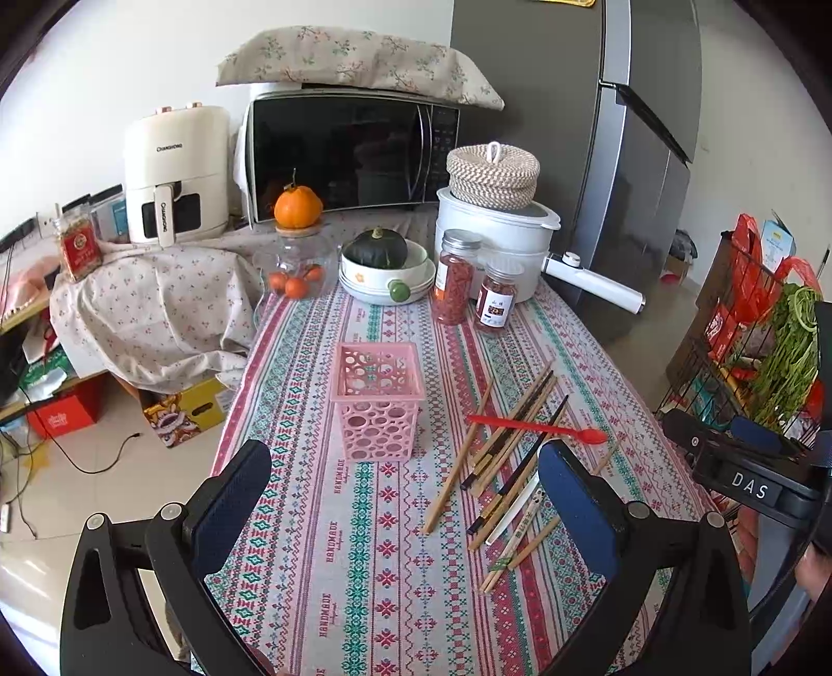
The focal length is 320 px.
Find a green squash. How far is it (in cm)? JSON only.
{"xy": [379, 247], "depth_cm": 50.5}
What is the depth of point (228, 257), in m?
0.525
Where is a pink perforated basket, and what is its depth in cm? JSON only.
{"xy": [377, 386], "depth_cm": 33.5}
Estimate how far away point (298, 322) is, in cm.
48.6
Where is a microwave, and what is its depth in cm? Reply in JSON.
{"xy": [362, 148], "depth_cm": 54.0}
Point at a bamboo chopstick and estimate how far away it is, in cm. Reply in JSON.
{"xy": [437, 508], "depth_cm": 27.0}
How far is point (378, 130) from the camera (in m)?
0.527
